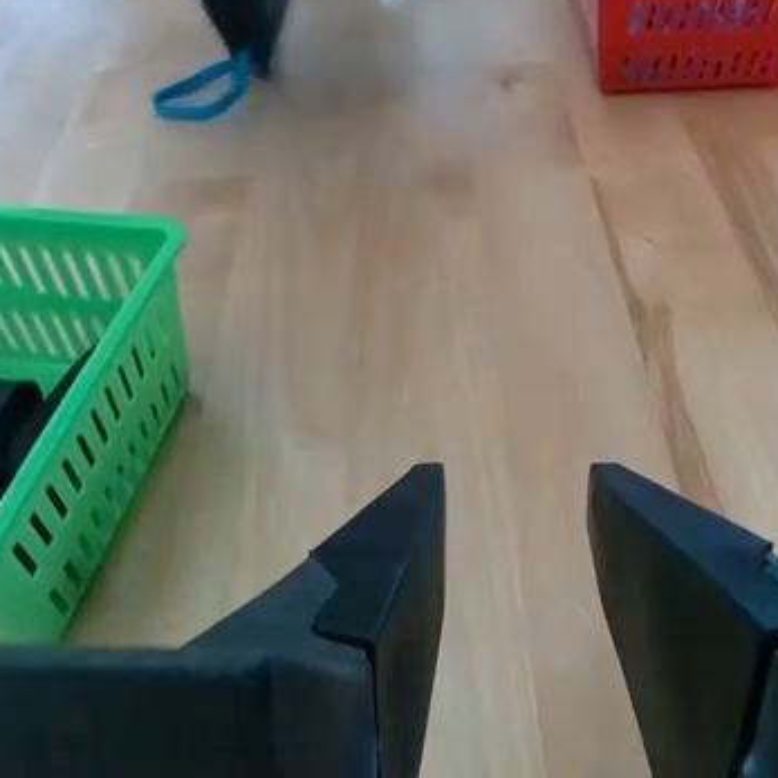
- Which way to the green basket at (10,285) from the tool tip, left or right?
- left
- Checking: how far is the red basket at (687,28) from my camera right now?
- about 30.5 cm
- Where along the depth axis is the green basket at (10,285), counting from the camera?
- about 21.5 cm
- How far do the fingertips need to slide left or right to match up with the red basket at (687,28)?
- right 8.8 cm
